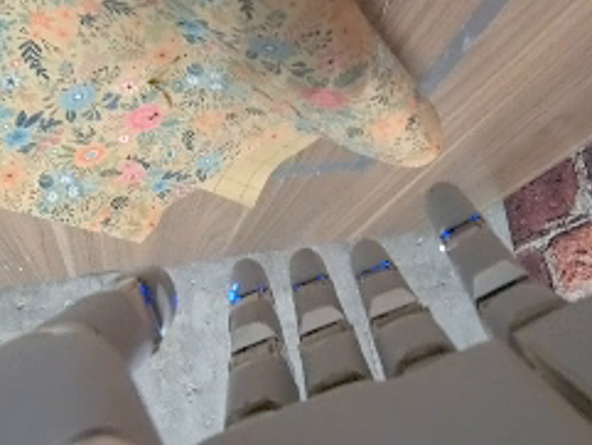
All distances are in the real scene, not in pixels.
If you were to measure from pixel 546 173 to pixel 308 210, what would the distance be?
10.95 inches

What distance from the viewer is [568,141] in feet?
1.830

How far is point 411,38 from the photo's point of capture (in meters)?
0.331

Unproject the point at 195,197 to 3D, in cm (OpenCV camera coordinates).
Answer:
(-8.8, -1.9, 46.5)

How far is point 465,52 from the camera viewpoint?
36.2 cm

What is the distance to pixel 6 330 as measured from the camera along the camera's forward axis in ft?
1.848

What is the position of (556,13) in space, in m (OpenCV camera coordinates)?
(0.155, -0.114, 0.347)

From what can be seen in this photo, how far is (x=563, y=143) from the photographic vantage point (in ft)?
1.843

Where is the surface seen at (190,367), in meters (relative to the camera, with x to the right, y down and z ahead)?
(-0.122, 0.153, 0.610)

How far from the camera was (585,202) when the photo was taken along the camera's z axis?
58.9 centimetres

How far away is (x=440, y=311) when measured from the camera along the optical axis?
729 millimetres

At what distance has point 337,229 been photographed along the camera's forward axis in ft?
2.152

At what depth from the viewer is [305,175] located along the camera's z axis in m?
0.482

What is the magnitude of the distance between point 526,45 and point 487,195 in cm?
31.2
